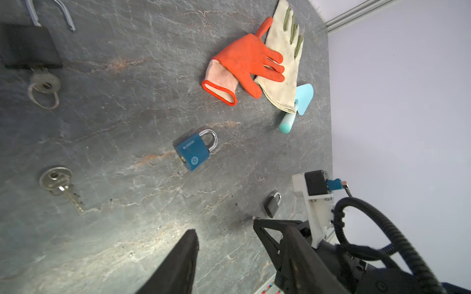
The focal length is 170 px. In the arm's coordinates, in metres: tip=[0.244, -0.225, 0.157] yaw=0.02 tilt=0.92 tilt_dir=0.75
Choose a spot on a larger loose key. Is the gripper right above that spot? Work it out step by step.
Larger loose key: pixel (56, 179)
Spot straight below the gripper: (150, 200)
Offset right in the picture ≈ -0.077 m
Offset up in the picture ≈ 0.029 m
Picture right, in the arm's axes = (cos(yaw), sin(yaw)) = (cos(0.02), sin(0.02)) = (1.000, 0.020)
Picture up, in the arm's axes = (-sin(yaw), cos(yaw)) = (-0.020, 1.000)
Move = offset right · picture right + offset up · picture up = -0.077 · (1.000, 0.020) + 0.029 · (-0.020, 1.000) = (-0.078, 0.027) m
Target = tip + move = (0.244, -0.225) + (-0.078, 0.027) = (0.166, -0.198) m
Length of the move = √((-0.078)² + 0.027²) = 0.083 m
Lined up (within 0.02 m)? 0.083 ≥ 0.02, so no
